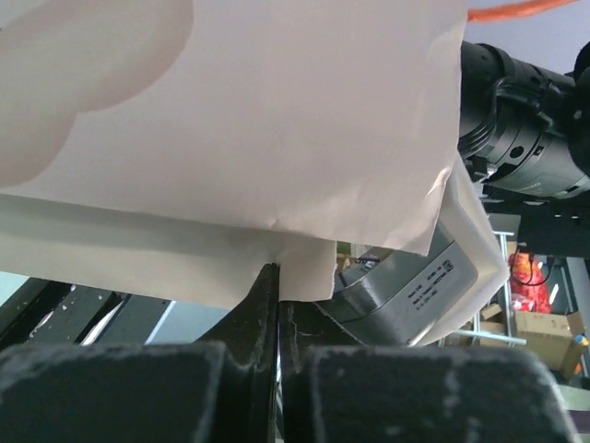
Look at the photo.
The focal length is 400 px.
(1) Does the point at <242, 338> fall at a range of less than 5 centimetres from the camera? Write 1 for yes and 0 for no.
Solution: 0
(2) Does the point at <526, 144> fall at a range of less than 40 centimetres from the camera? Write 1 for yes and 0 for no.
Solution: 1
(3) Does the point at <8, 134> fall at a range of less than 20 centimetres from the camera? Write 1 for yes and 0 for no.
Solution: 1
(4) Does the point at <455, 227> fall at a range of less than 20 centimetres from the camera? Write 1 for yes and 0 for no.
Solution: 1
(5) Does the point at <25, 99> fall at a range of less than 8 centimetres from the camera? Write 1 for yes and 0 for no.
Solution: 0
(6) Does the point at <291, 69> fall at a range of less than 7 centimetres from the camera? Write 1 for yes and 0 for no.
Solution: 0
